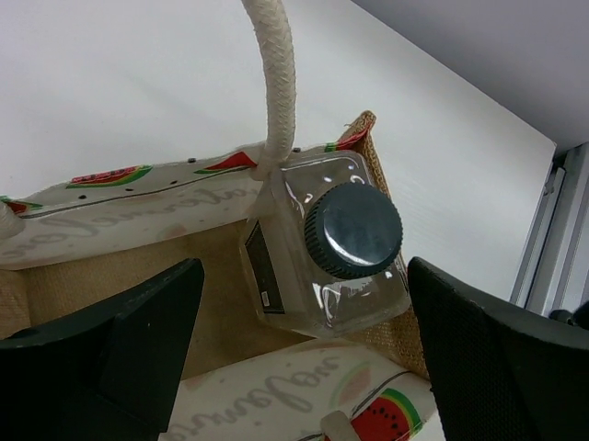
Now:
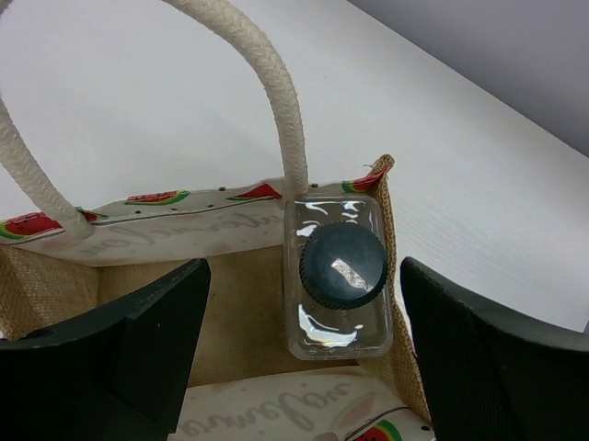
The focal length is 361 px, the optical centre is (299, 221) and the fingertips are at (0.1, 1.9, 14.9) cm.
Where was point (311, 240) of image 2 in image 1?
[320, 206]
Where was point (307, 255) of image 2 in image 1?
[320, 224]
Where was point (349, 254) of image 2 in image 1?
[363, 218]
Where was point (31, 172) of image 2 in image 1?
out of view
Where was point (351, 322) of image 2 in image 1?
[362, 291]
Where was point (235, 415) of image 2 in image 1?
[221, 410]
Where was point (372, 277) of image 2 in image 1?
[389, 240]
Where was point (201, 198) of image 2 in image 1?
[164, 174]
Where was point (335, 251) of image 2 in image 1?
[347, 216]
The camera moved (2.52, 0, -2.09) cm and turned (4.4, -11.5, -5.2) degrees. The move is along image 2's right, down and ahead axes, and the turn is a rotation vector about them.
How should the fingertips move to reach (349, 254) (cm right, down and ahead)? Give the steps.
Same point in image 1: (363, 218)
Lens distortion: small
Without the rotation = (363, 218) rotated by (-4.4, 11.5, 5.2) degrees = (441, 256)
Shift in x = 441 - 349 = 92 px
Pixels from centre = 441 - 299 = 142 px
Depth = (focal length * move right - pixels from centre * move ahead) / shift = (361 * 2.52 - 142 * (-2.09)) / 92 = (909.72 - (-296.78)) / 92 = 1206.5 / 92 = 13.1 cm
Right of the camera = (x - centre x) * depth / focal length = (349 - 299) * 13.1 / 361 = 1.8 cm
Down from the camera = (y - centre y) * depth / focal length = (254 - 221) * 13.1 / 361 = 1.2 cm
From the fingertips = (right, down, depth) - fingertips = (1.8, 1.2, 13.1) - (0.1, 1.9, 14.9) = (1.7, -0.7, -1.8) cm
Between the fingers? maybe
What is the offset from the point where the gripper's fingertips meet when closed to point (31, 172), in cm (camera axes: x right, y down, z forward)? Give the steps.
Same point in image 1: out of view, so can't triangulate
Depth ≈ 13.4 cm
Right of the camera ≈ -10.1 cm
Down from the camera ≈ -1.8 cm
From the fingertips = (right, down, depth) - fingertips = (-10.1, -1.8, 13.4) - (0.1, 1.9, 14.9) = (-10.2, -3.7, -1.5) cm
Between the fingers? no
